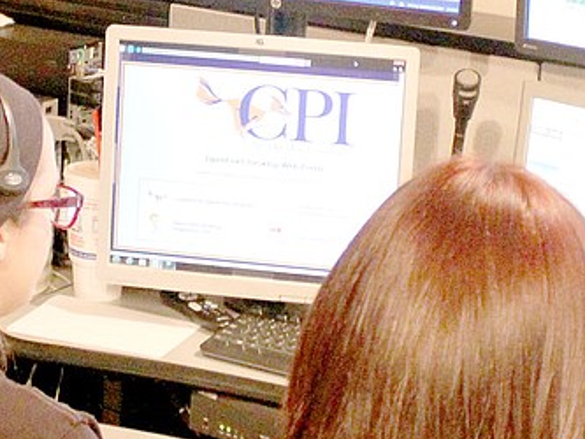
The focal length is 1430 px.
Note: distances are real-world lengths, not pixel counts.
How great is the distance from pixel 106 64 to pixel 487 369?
1.24 m

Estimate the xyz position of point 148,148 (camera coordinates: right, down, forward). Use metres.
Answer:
(-0.21, -0.10, 2.07)

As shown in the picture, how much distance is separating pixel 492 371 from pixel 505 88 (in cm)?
135

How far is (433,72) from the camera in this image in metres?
2.31

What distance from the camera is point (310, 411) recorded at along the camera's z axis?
39.7 inches

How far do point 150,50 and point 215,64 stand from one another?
0.10 meters

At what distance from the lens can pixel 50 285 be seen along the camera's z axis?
87.0 inches

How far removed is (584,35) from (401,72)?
26cm

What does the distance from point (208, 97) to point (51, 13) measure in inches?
25.4

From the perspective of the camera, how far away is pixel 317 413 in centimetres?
100

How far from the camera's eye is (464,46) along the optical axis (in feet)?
7.42

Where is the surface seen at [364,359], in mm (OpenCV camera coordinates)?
(49, 95, 969)

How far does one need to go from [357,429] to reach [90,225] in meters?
1.22

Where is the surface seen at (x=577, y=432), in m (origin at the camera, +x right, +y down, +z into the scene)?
(0.19, 0.15, 0.97)

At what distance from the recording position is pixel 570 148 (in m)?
1.82

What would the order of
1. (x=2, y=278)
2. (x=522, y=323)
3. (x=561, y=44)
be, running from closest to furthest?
(x=522, y=323)
(x=2, y=278)
(x=561, y=44)

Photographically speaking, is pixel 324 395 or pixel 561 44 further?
pixel 561 44

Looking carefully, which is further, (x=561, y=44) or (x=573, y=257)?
(x=561, y=44)

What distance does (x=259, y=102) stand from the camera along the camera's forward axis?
2.04m

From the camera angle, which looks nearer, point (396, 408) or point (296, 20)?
point (396, 408)

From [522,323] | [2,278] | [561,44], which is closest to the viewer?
[522,323]

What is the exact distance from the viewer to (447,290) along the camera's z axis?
3.12 ft

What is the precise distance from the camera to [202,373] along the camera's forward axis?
196 cm
